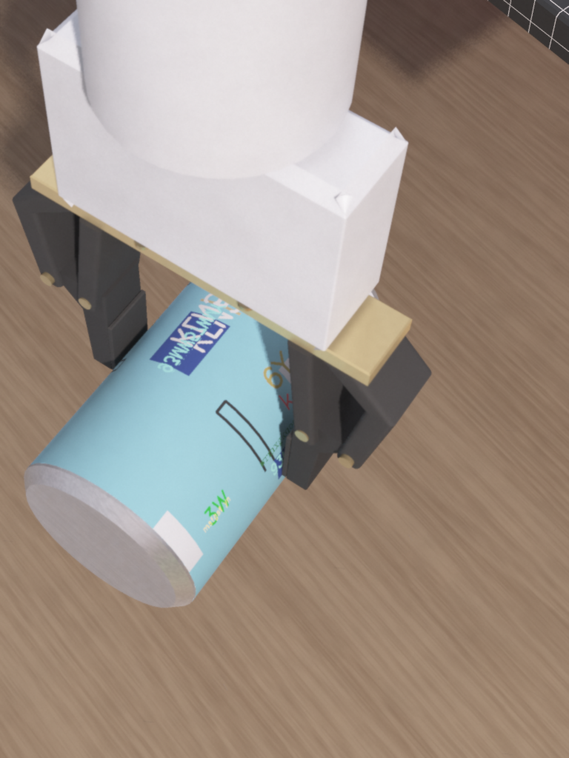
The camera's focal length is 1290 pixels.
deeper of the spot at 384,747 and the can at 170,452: the spot at 384,747
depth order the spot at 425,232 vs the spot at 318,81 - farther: the spot at 425,232
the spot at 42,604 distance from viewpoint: 1.52 meters
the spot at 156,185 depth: 0.32 meters
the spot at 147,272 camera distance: 1.74 meters
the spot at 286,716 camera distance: 1.45 meters
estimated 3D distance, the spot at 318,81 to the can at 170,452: 0.15 meters
